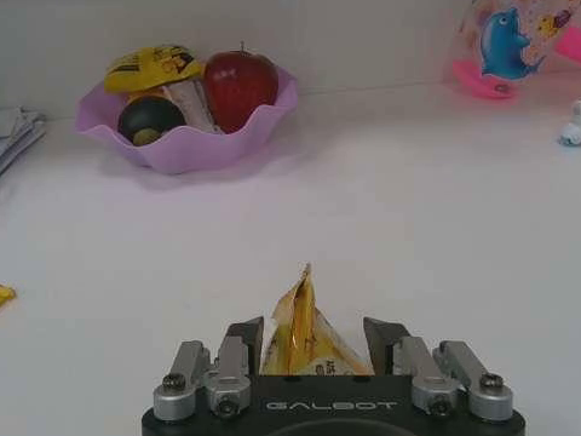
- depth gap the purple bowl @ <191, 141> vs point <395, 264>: 72 mm
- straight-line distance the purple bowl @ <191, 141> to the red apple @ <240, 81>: 98 mm
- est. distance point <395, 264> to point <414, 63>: 360 mm
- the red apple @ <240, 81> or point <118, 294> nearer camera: point <118, 294>
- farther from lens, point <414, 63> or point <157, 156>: point <414, 63>
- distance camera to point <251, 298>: 304 mm
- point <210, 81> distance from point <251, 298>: 250 mm
